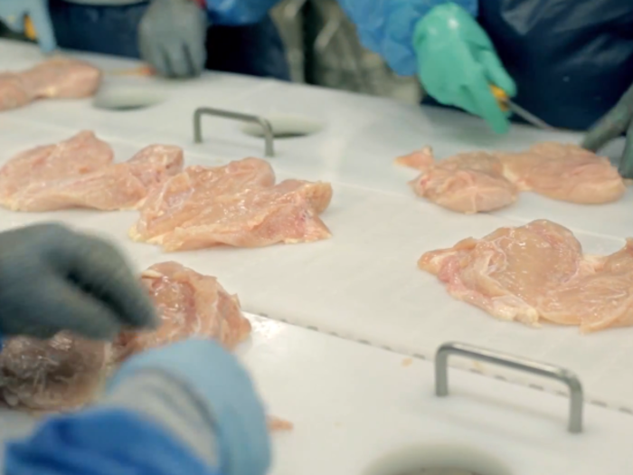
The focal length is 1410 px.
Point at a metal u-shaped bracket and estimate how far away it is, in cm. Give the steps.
Position in the image: (511, 364)
Edge pixels: (435, 355), (581, 394)
Apparent span = sqrt((581 - 435)**2 + (394 - 355)**2) = 151 px
Real span ~ 13.3 cm
Distance = focal length * real span / apparent span = 1410 * 13.3 / 151 = 124.2 cm
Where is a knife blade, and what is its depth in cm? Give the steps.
Position in the image: (518, 109)
Edge pixels: (490, 90), (552, 130)
Apparent span = sqrt((552 - 490)**2 + (130 - 90)**2) = 74 px
Real span ~ 9.4 cm
Distance = focal length * real span / apparent span = 1410 * 9.4 / 74 = 179.1 cm
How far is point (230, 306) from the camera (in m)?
1.357
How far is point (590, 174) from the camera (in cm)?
160.1
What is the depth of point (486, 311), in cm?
138.9
